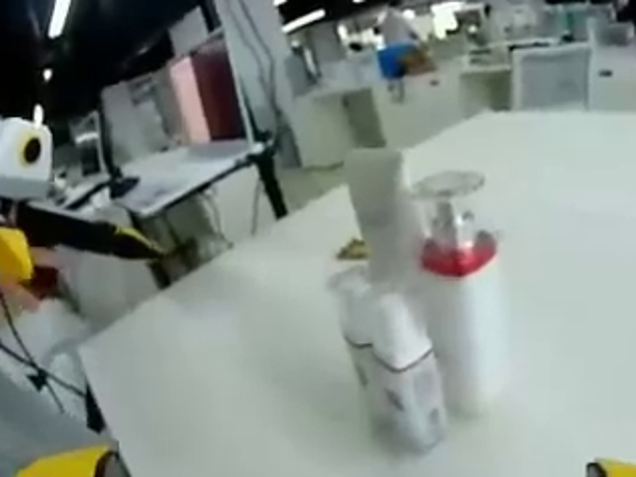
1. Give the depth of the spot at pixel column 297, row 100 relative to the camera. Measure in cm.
387.6 centimetres
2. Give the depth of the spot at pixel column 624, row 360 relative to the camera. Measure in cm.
25.2 centimetres
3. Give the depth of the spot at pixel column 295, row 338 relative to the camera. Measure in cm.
42.6 centimetres
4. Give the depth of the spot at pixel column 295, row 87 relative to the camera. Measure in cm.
423.9 centimetres
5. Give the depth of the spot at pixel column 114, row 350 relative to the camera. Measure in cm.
52.4 centimetres
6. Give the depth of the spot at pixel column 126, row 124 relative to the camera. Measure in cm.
440.0 centimetres
